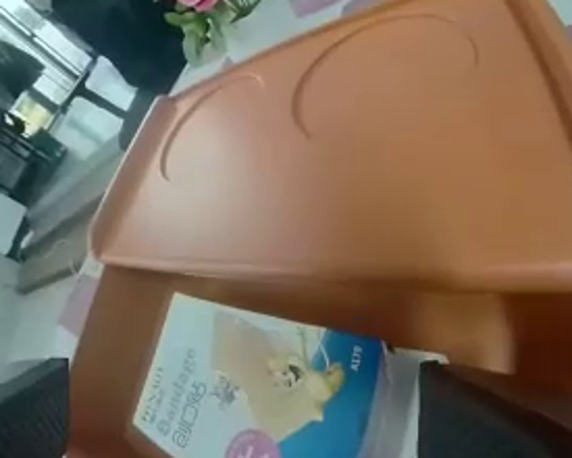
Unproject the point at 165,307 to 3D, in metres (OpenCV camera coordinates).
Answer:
(-0.085, 0.057, 0.212)

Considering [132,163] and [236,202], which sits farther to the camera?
[132,163]

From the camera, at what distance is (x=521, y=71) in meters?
0.09

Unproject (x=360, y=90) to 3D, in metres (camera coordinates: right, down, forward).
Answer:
(0.034, -0.060, 0.130)

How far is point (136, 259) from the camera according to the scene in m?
0.16

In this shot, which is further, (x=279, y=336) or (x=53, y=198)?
(x=53, y=198)

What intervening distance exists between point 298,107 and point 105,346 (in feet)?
0.62

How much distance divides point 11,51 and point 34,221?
7.710 feet

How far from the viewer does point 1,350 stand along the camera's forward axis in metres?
1.91

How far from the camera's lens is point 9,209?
7.308 ft

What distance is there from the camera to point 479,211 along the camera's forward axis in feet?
0.28

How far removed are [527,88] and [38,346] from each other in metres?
2.54

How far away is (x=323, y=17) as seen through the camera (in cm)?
31.4

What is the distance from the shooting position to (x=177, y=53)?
1121 mm

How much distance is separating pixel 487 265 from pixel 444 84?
7.0cm

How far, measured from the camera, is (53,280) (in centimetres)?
187.5

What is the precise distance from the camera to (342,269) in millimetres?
100

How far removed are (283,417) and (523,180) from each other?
0.12 m

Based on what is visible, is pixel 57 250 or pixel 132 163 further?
pixel 57 250

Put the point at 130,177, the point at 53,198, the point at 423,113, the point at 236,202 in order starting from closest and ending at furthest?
1. the point at 423,113
2. the point at 236,202
3. the point at 130,177
4. the point at 53,198

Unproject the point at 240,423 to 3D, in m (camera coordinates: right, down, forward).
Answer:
(-0.019, 0.091, 0.135)

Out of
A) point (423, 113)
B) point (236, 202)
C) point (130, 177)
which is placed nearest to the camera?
point (423, 113)

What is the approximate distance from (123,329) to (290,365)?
0.12 m
